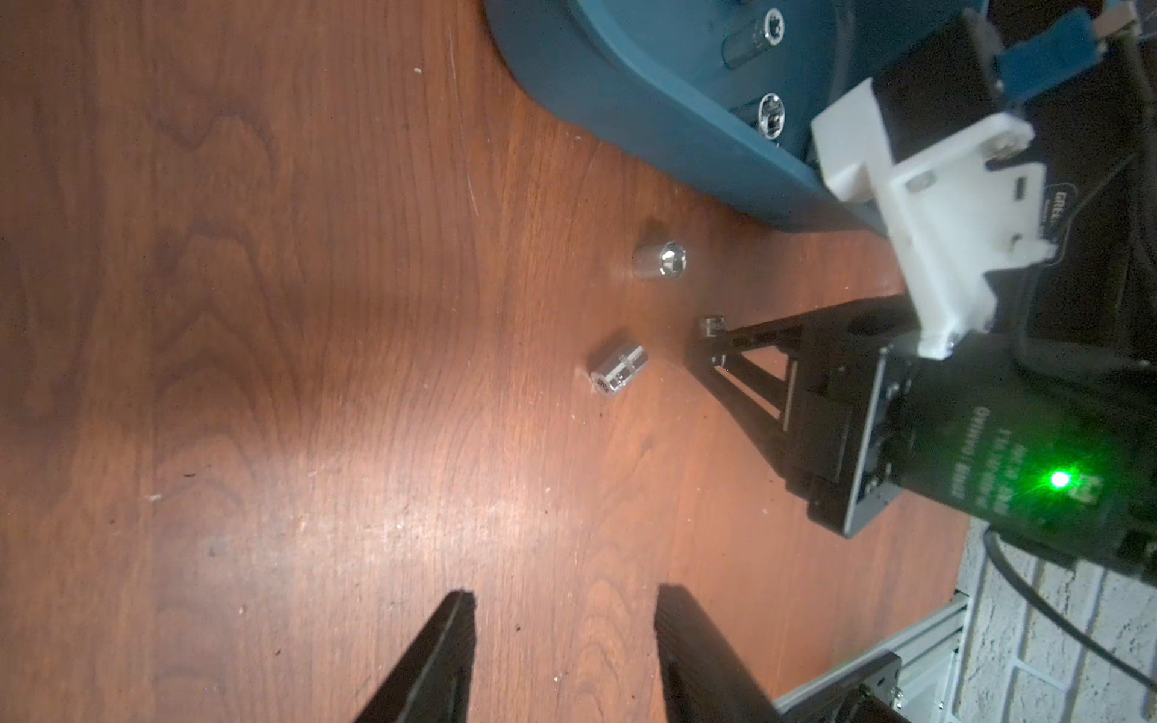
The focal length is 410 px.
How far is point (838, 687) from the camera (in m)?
0.378
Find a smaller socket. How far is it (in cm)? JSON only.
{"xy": [657, 262], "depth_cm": 18.9}
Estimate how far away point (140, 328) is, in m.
0.120
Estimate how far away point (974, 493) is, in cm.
13.0
